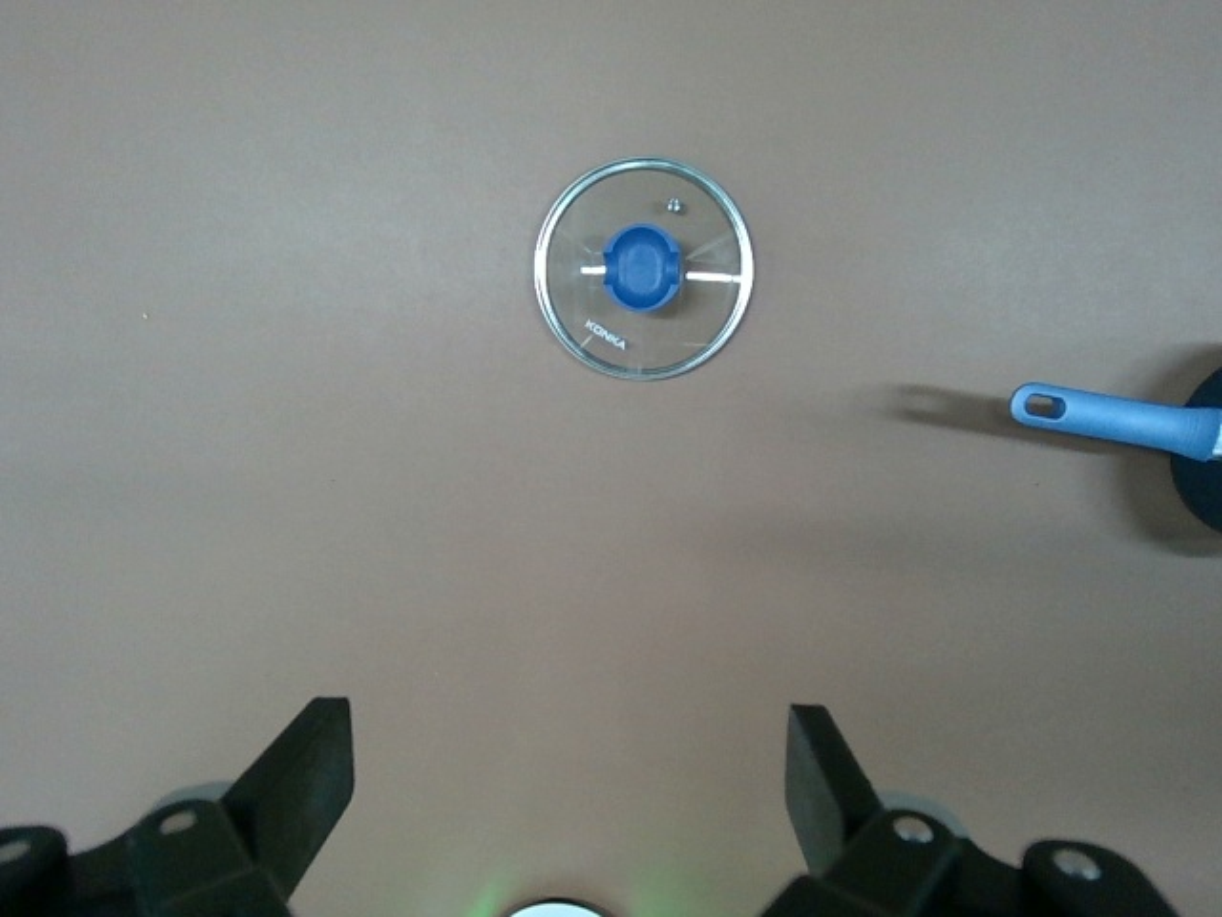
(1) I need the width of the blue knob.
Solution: 54 millimetres.
